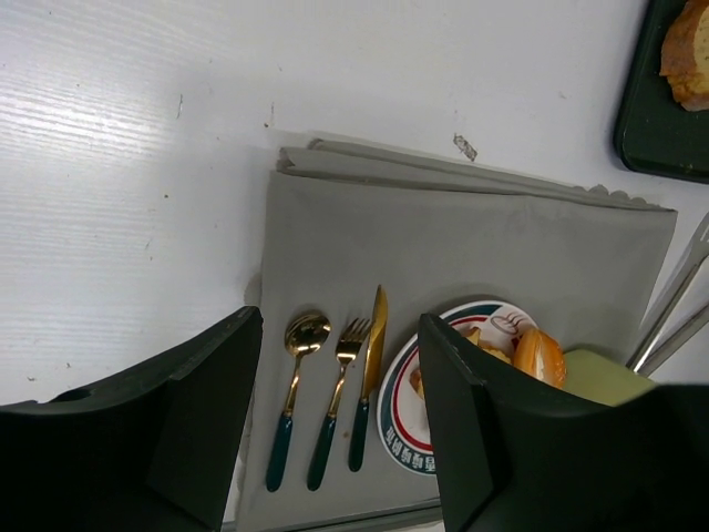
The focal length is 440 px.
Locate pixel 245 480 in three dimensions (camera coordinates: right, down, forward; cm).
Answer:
(-10.0, 19.3, 39.7)

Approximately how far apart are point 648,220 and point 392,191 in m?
0.309

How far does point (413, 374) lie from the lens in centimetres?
42.7

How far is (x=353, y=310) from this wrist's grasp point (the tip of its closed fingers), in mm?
240

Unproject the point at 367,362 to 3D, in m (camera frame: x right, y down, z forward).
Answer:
(0.012, 0.087, 0.411)

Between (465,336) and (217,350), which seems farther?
(465,336)

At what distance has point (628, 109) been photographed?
430 mm

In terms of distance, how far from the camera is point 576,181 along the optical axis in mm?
448

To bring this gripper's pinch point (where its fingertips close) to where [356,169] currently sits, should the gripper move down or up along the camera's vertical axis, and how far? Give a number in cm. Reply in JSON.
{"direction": "up", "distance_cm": 9.7}

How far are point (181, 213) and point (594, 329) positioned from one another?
465mm

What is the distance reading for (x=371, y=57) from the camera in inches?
13.27

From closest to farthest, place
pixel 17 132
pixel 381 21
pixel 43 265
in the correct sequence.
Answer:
pixel 17 132
pixel 43 265
pixel 381 21

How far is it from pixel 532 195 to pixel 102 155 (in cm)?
36.2

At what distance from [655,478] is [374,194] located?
0.333m

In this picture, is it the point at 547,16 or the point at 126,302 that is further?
the point at 547,16

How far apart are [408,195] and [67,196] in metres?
0.252

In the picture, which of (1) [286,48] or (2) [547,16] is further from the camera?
(2) [547,16]

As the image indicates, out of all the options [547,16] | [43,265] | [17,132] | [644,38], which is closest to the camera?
[17,132]

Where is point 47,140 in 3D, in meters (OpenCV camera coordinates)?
(-0.199, -0.084, 0.278)

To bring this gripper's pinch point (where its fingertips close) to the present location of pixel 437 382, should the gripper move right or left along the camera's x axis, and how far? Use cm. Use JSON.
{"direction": "right", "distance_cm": 2.7}

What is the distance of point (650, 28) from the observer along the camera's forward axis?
0.415 metres

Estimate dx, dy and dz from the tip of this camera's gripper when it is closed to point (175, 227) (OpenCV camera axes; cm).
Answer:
(-12.6, -4.8, 17.2)

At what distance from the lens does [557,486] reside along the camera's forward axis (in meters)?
0.050

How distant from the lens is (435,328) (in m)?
0.123

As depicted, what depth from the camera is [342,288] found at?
377mm

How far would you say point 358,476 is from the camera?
0.448m

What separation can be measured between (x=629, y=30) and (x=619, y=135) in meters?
0.098
